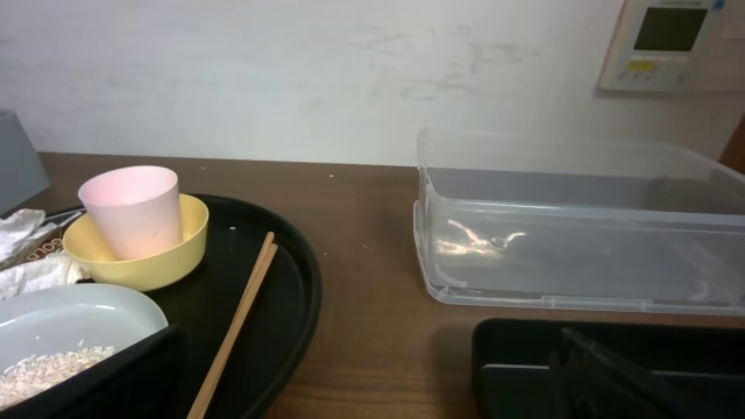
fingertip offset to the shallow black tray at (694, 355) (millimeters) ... right: 242, then down: 145, then forward: 138
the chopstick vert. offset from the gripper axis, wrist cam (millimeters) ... down: 137
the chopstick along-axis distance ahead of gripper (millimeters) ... 106
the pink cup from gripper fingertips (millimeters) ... 301
